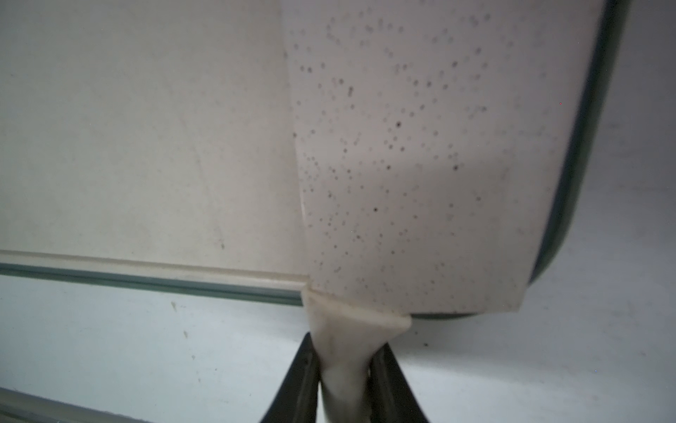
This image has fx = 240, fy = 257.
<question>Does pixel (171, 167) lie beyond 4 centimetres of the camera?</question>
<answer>Yes.</answer>
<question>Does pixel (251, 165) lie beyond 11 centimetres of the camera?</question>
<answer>No.</answer>
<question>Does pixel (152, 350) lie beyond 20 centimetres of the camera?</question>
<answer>No.</answer>
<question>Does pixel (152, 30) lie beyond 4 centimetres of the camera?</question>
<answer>Yes.</answer>
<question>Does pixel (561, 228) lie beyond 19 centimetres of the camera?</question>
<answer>No.</answer>
